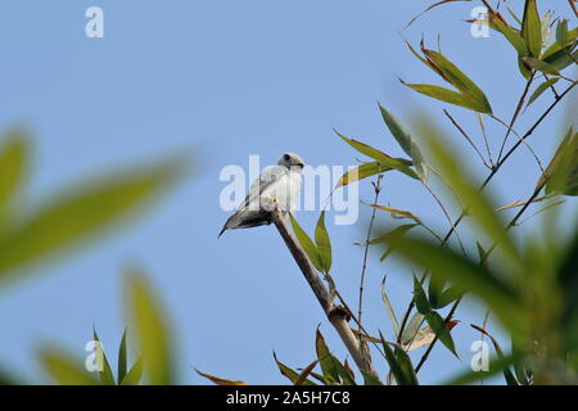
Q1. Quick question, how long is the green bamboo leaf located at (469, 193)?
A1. It measures roughly 19.7 centimetres.

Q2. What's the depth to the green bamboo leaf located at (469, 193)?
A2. 120.3 centimetres from the camera.

